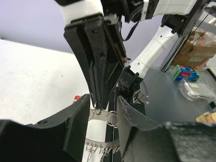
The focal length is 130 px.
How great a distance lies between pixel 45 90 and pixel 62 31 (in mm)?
377

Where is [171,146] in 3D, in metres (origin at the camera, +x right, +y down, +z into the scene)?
(0.015, 0.015, 0.030)

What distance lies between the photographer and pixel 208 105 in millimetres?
676

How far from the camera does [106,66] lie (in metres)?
0.202

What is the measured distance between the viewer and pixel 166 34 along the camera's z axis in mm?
430

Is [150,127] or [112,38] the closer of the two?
[150,127]

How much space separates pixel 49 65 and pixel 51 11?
0.914ft

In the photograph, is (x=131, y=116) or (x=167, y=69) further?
(x=167, y=69)

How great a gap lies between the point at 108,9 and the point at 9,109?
47.9cm

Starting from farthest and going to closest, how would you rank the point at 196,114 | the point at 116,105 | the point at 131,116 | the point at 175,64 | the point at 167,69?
the point at 175,64 → the point at 167,69 → the point at 196,114 → the point at 116,105 → the point at 131,116

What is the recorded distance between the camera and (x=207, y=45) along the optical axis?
82.6 cm

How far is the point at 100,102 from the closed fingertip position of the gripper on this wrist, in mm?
55

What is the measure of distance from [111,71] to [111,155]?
1.096ft

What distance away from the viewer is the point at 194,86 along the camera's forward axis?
669 mm

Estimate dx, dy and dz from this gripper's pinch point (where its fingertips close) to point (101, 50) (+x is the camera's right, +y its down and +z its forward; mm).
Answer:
(-3, -60, 28)

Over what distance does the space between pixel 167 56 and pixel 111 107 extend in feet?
1.530

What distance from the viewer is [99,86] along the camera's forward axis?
0.641 feet

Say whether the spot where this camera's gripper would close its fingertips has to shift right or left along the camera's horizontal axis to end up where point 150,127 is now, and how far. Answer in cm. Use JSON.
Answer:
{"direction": "right", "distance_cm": 2.6}

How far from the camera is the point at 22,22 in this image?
729 mm

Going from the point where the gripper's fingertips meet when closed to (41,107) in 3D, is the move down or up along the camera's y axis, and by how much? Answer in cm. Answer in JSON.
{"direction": "down", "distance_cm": 7.8}

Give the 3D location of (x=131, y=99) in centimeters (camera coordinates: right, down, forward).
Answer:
(10.7, 7.6, 59.9)

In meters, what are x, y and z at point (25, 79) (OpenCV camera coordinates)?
(-0.357, -0.013, 0.574)

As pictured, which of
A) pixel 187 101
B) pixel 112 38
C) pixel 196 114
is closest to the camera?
pixel 112 38

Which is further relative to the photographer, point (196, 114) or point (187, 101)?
point (187, 101)

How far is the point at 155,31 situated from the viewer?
70.8 centimetres

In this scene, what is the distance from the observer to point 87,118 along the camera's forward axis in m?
0.134
